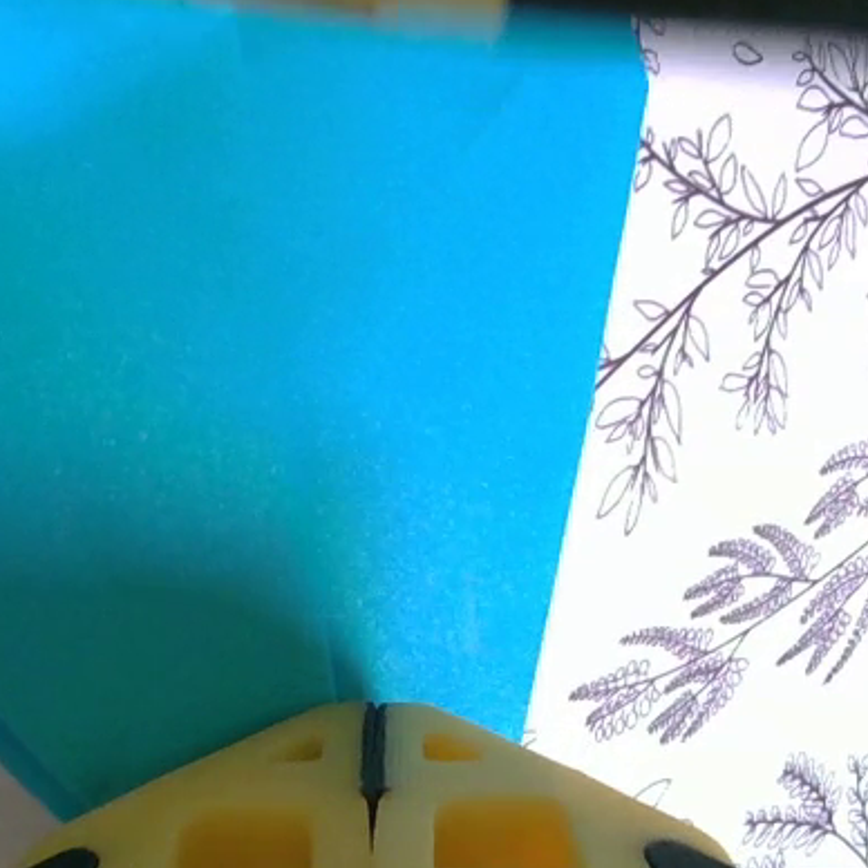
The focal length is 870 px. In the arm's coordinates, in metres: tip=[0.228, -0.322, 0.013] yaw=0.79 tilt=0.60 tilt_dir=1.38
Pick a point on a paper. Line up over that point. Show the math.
Paper: pixel (189, 341)
Spot straight below the gripper: (360, 742)
Gap right in the picture ≈ -0.018 m
Gap up in the picture ≈ 0.044 m
Picture right, in the arm's axes = (cos(yaw), sin(yaw)) = (cos(0.79), sin(0.79)) = (0.704, 0.710)
Picture up, in the arm's axes = (-sin(yaw), cos(yaw)) = (-0.710, 0.704)
Move = gap right · picture right + gap up · picture up = -0.018 · (0.704, 0.710) + 0.044 · (-0.710, 0.704) = (-0.044, 0.018) m
New position = tip + move = (0.228, -0.322) + (-0.044, 0.018) = (0.184, -0.304) m
Length of the move = √((-0.044)² + 0.018²) = 0.048 m
Lined up to begin with (within 0.02 m)? 0.048 ≥ 0.02, so no
